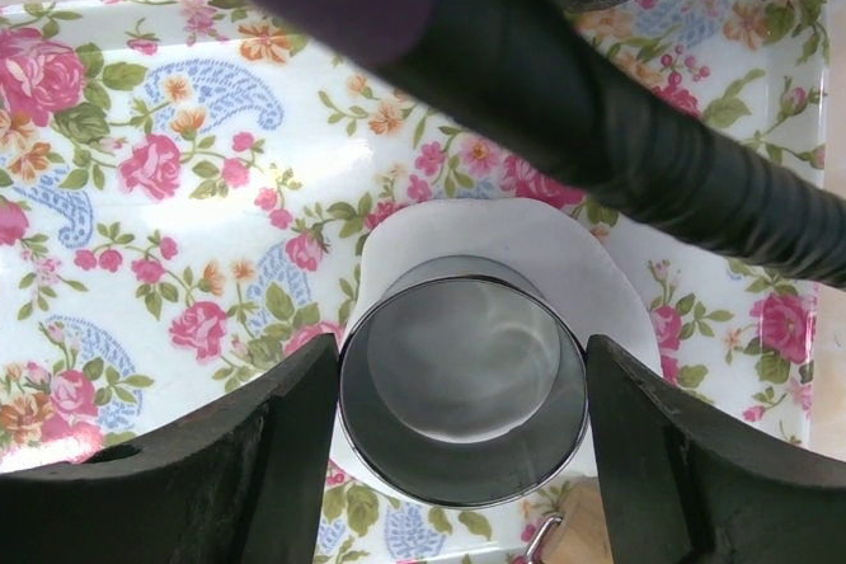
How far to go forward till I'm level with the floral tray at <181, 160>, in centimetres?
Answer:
Still 5.2 cm.
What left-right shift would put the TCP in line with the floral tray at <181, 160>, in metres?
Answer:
Should be 0.088 m left.
